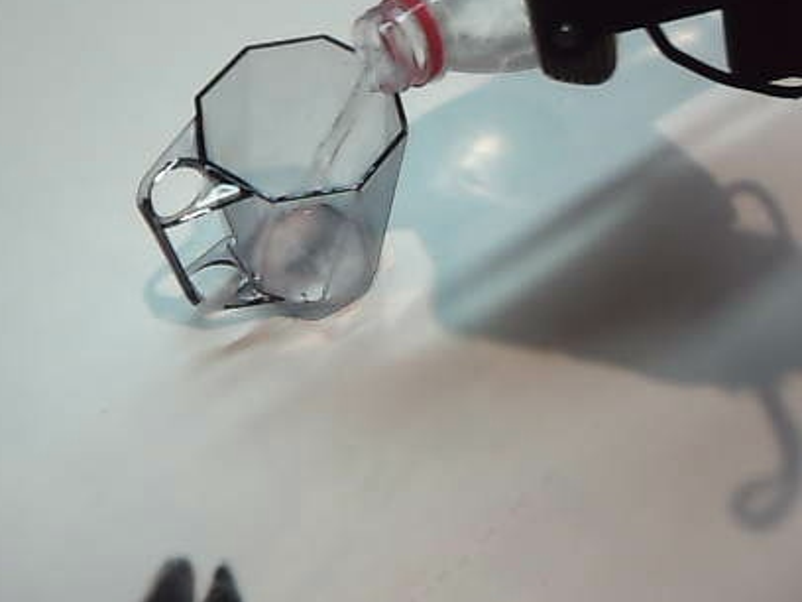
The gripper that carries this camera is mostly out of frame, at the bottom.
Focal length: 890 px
Question: What left/right and up/down correction puts the bottle near (x=462, y=18) dead ahead of the jaws?
Answer: Right by 6.4 centimeters / up by 0.2 centimeters

Question: I need the approach-axis distance from the fingertips to the bottle near (x=462, y=18).
Answer: Around 22.5 centimeters

